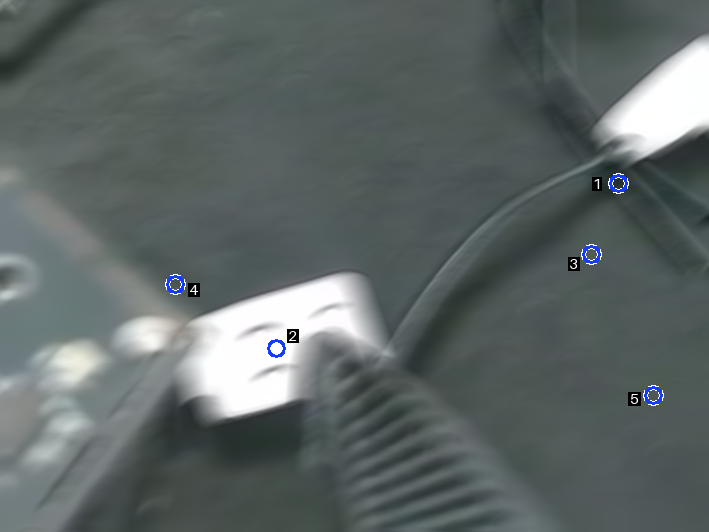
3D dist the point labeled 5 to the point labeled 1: 7.1cm
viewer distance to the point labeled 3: 26.6cm
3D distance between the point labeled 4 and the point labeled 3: 13.0cm
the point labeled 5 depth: 25.1cm
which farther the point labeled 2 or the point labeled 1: the point labeled 1
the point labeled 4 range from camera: 23.4cm
